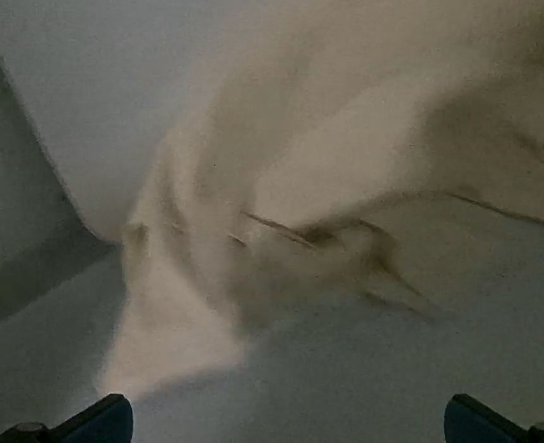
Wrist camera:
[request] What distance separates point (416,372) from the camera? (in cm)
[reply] 20.7 cm.
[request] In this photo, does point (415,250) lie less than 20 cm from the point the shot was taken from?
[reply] No.
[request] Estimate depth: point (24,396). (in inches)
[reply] 10.6 in.
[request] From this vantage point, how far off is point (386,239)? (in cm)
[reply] 26.0 cm.
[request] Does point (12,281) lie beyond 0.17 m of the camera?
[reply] Yes.
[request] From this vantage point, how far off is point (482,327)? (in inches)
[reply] 8.6 in.
